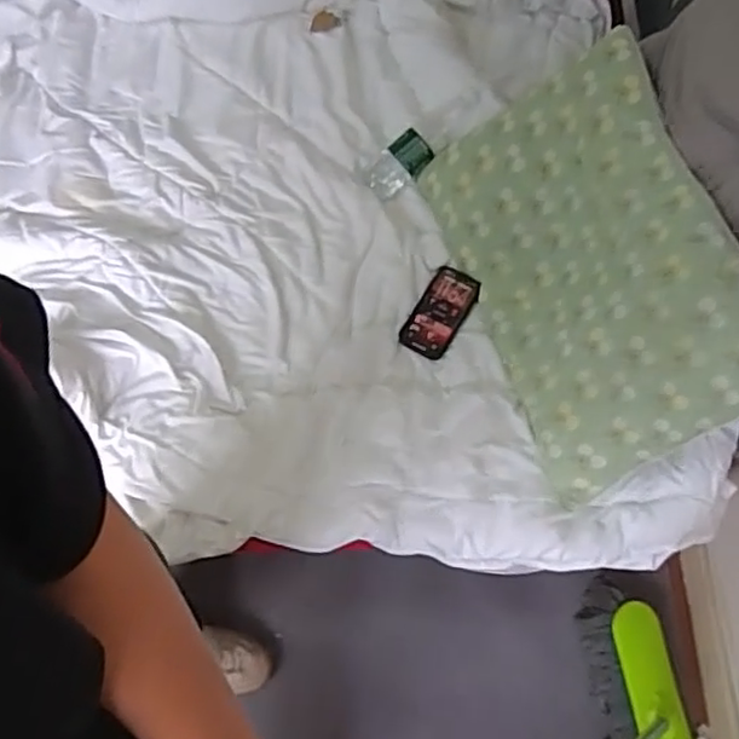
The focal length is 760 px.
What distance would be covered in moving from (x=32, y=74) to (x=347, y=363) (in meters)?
0.823

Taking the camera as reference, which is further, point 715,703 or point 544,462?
point 715,703

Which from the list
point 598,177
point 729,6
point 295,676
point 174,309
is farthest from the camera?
point 295,676

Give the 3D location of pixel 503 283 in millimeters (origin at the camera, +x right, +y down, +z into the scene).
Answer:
(207, -131, 1148)

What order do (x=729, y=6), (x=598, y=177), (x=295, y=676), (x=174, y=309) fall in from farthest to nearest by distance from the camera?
1. (x=295, y=676)
2. (x=174, y=309)
3. (x=598, y=177)
4. (x=729, y=6)

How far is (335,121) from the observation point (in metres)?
1.327

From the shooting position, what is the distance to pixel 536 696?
1282mm

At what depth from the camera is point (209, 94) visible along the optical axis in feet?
4.449

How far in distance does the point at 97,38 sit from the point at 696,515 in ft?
4.317

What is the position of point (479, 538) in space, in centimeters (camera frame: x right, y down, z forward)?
(15.2, 23.0, 103.5)

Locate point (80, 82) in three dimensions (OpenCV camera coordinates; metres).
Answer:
(-0.520, -0.520, 1.401)

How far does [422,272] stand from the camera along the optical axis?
1.189 metres

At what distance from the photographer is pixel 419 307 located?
1.183 metres

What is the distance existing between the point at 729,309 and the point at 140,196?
3.042ft

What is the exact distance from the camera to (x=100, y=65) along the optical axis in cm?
141.5

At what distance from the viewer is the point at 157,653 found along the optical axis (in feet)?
1.362

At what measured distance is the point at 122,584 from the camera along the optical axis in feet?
1.266

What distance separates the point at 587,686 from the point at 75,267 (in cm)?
107.3

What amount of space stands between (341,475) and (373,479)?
0.145 ft

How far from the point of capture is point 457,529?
1034mm

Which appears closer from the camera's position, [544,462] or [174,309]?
[544,462]

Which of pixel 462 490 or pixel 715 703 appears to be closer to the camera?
pixel 462 490

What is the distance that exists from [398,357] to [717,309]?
47.3 cm
